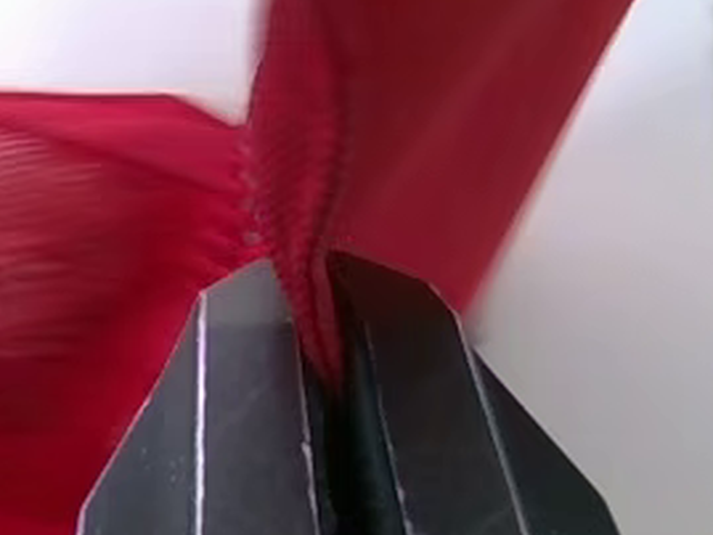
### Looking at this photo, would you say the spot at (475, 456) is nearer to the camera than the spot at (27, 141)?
yes

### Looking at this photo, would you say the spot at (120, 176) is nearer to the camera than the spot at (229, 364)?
no

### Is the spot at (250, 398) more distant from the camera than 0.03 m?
yes

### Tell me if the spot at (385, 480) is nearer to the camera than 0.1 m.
yes

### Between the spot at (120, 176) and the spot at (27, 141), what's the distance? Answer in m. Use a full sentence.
The distance separating the spot at (120, 176) and the spot at (27, 141) is roughly 0.026 m.

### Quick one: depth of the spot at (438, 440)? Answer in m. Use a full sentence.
The distance between the lens and the spot at (438, 440) is 0.067 m.

